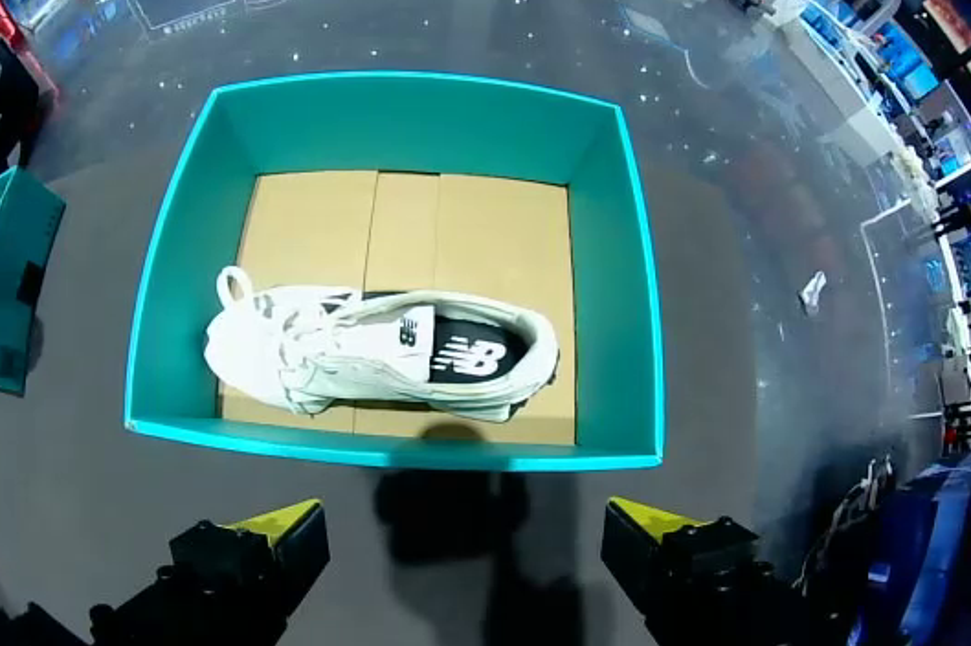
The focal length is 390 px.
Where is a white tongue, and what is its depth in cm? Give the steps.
Location: (402, 340)
Opposite edges: (344, 336), (432, 344)
Size in the image = sqrt((432 - 344)**2 + (344 - 336)**2) = 88 px
Real size ~ 6.1 cm
Depth = focal length * real size / size in the image = 390 * 6.1 / 88 = 27.0 cm
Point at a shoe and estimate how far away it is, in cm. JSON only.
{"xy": [300, 347], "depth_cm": 25.9}
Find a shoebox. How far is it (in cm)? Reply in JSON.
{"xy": [373, 182], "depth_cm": 37.3}
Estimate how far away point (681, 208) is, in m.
0.428
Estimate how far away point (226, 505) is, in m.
0.315
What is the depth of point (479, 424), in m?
0.354
